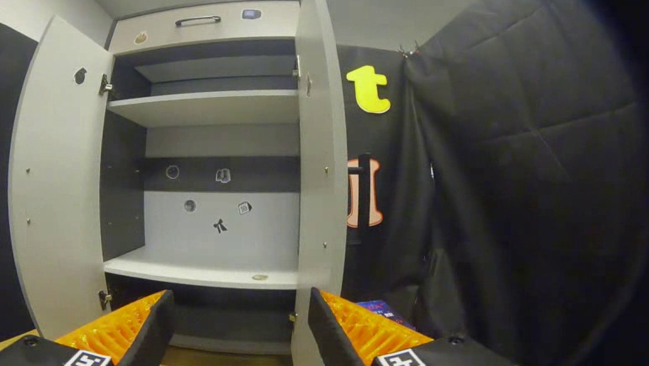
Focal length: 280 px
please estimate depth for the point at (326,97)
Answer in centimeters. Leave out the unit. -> 31.3
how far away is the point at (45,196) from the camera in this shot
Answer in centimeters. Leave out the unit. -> 29.6
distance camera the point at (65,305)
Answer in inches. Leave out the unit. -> 11.9
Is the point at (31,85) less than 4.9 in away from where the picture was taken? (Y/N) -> N
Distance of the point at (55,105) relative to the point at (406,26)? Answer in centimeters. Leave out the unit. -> 171.1
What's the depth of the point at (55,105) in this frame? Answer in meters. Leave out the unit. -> 0.302
